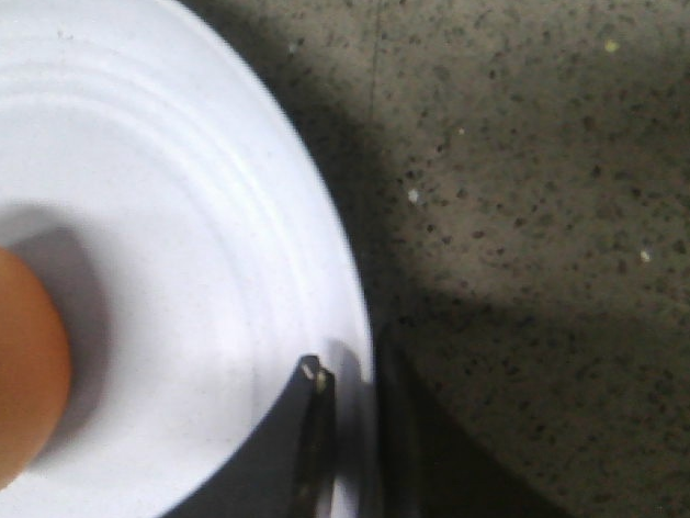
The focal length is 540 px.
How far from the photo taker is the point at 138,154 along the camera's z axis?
14.6 cm

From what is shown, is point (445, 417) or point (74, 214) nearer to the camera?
point (445, 417)

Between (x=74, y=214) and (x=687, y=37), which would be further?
(x=74, y=214)

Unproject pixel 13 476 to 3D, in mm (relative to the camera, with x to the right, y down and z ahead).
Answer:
(-79, 52, 131)

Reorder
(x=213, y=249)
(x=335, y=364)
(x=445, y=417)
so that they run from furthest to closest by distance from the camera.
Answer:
(x=213, y=249)
(x=335, y=364)
(x=445, y=417)

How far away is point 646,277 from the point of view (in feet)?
0.399

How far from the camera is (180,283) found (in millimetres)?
145

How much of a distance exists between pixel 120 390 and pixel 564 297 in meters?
0.118

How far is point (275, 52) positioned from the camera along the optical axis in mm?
145

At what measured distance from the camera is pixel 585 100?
0.126 metres

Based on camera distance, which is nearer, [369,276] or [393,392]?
[393,392]

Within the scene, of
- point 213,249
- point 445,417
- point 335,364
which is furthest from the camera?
point 213,249

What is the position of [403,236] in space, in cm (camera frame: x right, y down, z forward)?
(1.5, -0.6, 13.6)

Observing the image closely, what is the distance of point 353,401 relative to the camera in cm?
11.3

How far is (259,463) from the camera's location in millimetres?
75

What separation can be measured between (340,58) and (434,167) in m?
0.038

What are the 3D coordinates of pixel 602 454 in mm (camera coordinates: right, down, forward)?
(58, 44, 123)

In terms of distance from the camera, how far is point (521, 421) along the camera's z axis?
5.04 inches

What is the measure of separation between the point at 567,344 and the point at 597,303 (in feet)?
0.037

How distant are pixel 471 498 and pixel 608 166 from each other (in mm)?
89

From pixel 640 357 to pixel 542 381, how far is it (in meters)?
0.021

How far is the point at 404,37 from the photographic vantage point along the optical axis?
0.449ft

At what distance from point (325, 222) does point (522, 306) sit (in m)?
0.051
